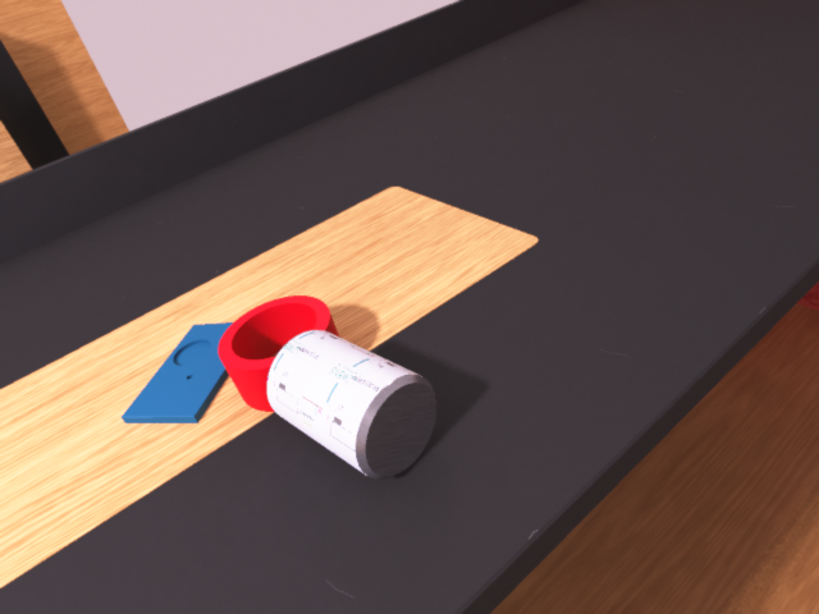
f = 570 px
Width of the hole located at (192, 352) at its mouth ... 0.039 m
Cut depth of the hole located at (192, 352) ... 0.004 m
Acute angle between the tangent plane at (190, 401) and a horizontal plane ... 0 degrees
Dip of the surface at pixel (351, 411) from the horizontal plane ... 37 degrees
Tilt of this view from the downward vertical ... 56 degrees
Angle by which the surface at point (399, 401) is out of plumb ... 0 degrees
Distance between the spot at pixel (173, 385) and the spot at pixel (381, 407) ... 0.262 m
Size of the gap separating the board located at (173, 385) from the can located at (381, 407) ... 0.093 m
